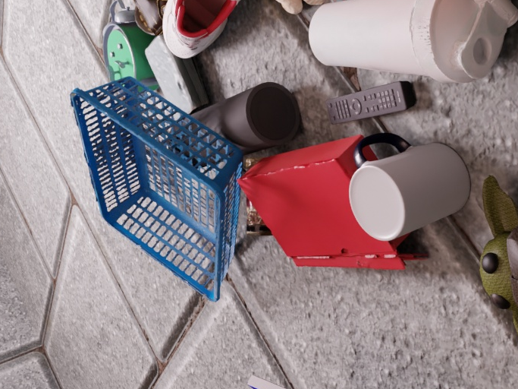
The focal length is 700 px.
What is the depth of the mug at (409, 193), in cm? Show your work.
Opposite edges: (348, 186), (470, 186)
Physical span across the line of sight ≈ 12.7 cm
Apparent span = 470 - 348 = 122 px
Distance = focal length · physical span / apparent span = 700 · 12.7 / 122 = 72.9 cm
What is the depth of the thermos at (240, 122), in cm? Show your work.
Opposite edges: (211, 129), (294, 95)
Physical span across the line of sight ≈ 12.7 cm
Apparent span = √((294 - 211)² + (129 - 95)²) = 90 px
Distance = focal length · physical span / apparent span = 700 · 12.7 / 90 = 98.8 cm
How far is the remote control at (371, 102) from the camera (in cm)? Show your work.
Opposite edges: (328, 114), (415, 92)
Physical span across the line of sight ≈ 10.1 cm
Apparent span = √((415 - 328)² + (114 - 92)²) = 90 px
Distance = focal length · physical span / apparent span = 700 · 10.1 / 90 = 78.6 cm
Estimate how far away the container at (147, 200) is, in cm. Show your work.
Opposite edges: (71, 98), (238, 222)
Physical span across the line of sight ≈ 31.0 cm
Apparent span = √((238 - 71)² + (222 - 98)²) = 208 px
Distance = focal length · physical span / apparent span = 700 · 31.0 / 208 = 104.3 cm
